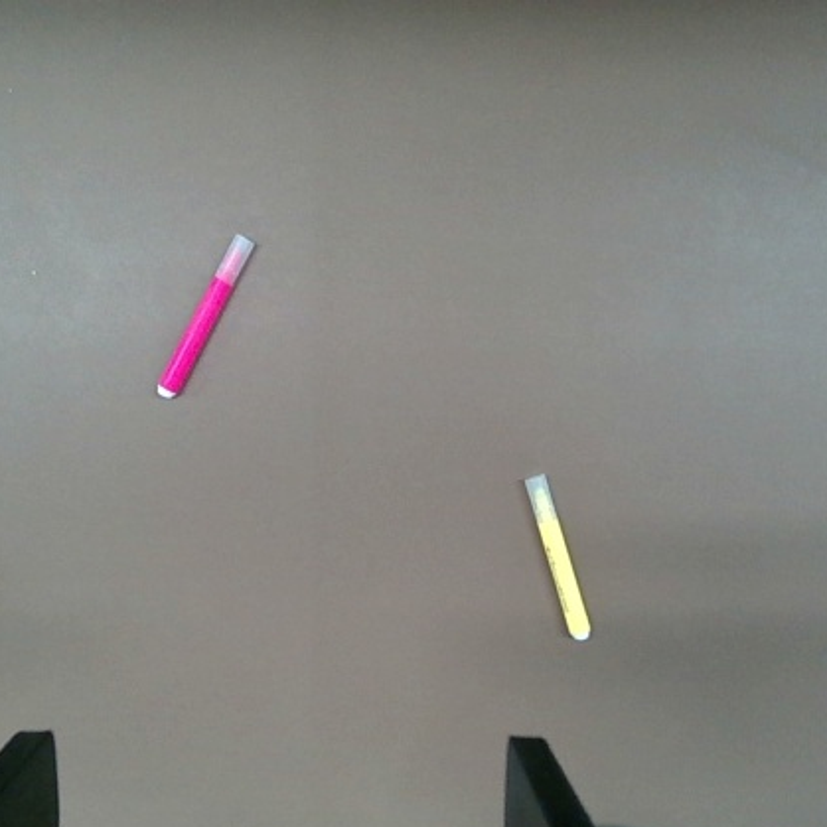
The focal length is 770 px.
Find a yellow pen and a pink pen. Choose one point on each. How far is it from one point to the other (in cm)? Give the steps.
Yellow pen: at (539, 492), depth ~ 57.6 cm
Pink pen: at (220, 291), depth ~ 56.7 cm
Offset across the image ~ 28.2 cm
Depth offset = 57.6 - 56.7 = 0.9 cm
Total distance = sqrt(offset across the image**2 + depth offset**2) = sqrt(28.2**2 + 0.9**2) = 28.2 cm
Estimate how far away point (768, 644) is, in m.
0.587
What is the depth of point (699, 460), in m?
0.570
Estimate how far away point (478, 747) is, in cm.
61.5
